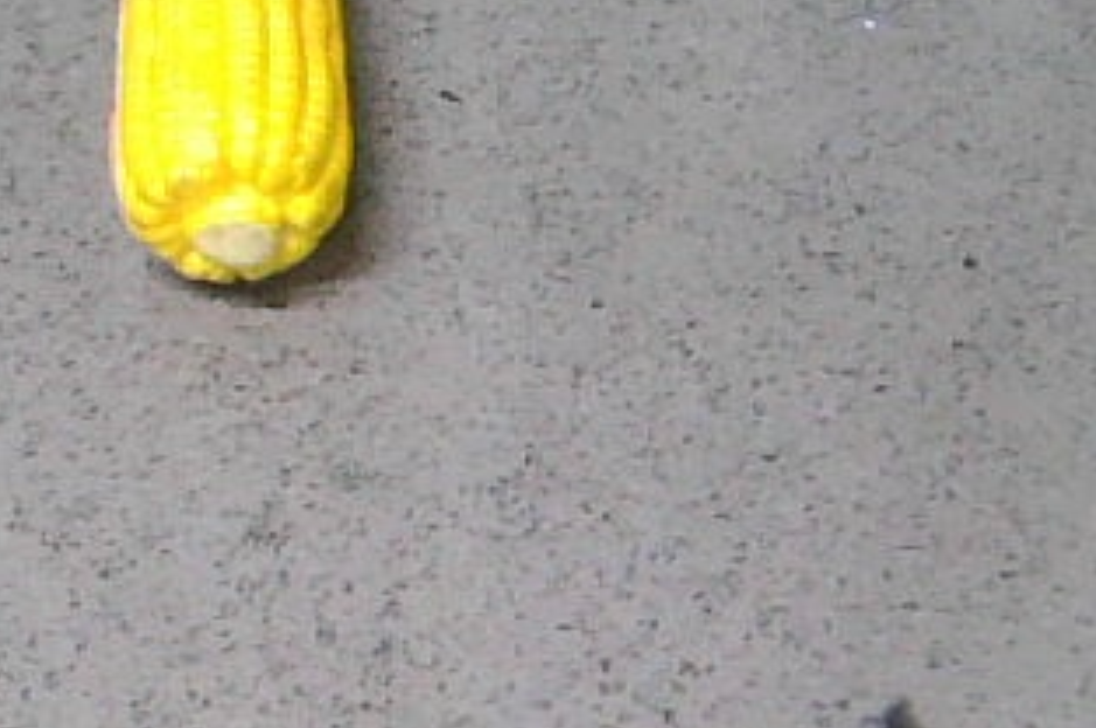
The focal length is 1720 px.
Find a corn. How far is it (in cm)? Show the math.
Location: (229, 124)
Edges: (120, 10), (341, 10)
Size in pixels = 341 − 120 = 221 px
True size ≈ 5.0 cm
Distance = focal length × true size / size in pixels = 1720 × 5.0 / 221 = 38.9 cm
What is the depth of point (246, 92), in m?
0.360
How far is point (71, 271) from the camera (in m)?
0.391
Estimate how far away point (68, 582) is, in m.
0.339
